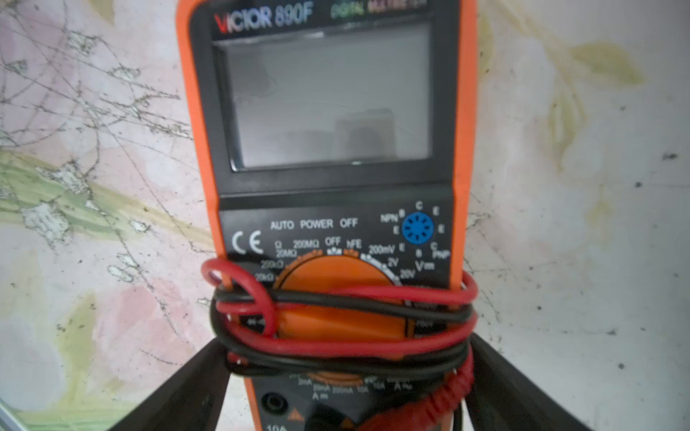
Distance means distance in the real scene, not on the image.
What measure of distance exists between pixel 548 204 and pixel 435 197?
7.2cm

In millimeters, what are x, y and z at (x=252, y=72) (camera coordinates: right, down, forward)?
(-24, -36, 66)

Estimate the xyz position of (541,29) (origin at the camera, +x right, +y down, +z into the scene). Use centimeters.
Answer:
(7.7, -6.5, 9.2)

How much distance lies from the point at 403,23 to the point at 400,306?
0.230 feet

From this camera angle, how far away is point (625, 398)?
4.42 inches

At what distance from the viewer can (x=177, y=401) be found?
2.64 inches

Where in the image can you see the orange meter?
(328,112)

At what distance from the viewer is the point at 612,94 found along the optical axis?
0.306ft

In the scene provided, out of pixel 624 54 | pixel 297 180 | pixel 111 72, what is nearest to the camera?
pixel 297 180

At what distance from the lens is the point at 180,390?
0.068m

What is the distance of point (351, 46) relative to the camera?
6.3 centimetres

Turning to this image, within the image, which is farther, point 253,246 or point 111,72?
point 111,72

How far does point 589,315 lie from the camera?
10.8cm

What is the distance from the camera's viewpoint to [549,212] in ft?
0.336

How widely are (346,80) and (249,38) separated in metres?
0.028

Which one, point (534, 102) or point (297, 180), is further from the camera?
point (534, 102)

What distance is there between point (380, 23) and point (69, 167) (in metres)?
0.161

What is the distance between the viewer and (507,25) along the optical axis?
0.305 feet
